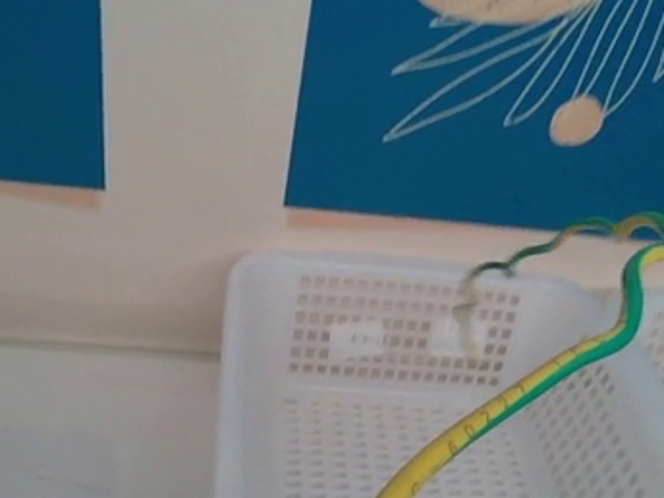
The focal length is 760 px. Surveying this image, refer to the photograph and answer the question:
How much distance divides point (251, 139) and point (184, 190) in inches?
2.37

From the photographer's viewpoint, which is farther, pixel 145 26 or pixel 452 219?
pixel 452 219

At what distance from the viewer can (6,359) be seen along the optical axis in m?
0.547

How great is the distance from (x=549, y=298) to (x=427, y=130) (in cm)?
15.4

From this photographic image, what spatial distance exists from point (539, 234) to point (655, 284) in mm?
116

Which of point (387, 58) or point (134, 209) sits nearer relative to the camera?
point (387, 58)

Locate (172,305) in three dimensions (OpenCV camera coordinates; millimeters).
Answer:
(-123, 44, 581)

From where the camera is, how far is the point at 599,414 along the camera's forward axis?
492 millimetres

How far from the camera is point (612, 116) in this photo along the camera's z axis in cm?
52.2

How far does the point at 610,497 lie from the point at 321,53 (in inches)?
12.88

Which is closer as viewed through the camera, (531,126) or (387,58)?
(387,58)

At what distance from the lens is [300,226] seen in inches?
21.69

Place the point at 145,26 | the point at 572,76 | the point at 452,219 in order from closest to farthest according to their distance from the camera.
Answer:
1. the point at 145,26
2. the point at 572,76
3. the point at 452,219

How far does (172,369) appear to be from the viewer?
56.6 centimetres

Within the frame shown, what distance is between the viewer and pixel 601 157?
539 mm

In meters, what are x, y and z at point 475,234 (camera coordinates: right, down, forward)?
(0.106, -0.010, 0.566)

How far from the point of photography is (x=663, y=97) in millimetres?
517

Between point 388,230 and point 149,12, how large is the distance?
220mm

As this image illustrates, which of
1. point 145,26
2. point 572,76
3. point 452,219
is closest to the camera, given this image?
point 145,26

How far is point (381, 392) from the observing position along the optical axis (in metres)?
0.566

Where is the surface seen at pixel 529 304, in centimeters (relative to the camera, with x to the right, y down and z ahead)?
(14.5, 4.1, 56.0)

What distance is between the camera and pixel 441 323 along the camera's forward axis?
0.559 metres

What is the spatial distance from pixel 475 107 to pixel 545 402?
0.217 metres
